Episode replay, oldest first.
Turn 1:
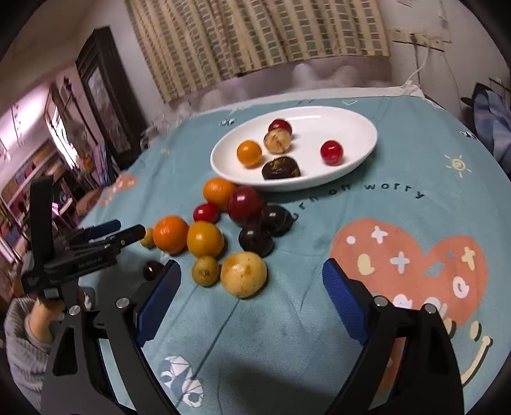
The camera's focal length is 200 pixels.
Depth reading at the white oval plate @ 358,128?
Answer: 260 millimeters.
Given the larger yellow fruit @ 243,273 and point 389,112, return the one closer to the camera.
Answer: The larger yellow fruit @ 243,273.
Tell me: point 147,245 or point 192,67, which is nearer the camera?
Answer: Point 147,245.
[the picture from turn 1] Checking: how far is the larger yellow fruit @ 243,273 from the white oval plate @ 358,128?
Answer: 275 millimeters.
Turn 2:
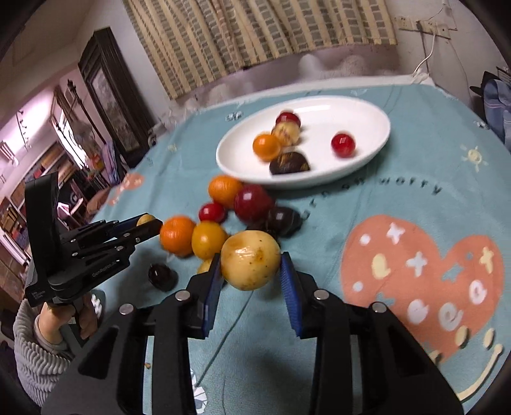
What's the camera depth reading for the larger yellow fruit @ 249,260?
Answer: 103 millimeters.
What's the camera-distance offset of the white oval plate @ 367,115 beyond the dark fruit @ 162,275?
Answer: 61 millimeters.
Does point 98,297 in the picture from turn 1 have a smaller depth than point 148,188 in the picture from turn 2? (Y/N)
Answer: Y.
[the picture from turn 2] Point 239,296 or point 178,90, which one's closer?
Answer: Point 239,296.
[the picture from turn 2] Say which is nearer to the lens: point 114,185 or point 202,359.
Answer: Point 202,359.
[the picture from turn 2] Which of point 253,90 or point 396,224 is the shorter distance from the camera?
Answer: Point 396,224.
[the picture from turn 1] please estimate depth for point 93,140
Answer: 1571 millimeters.
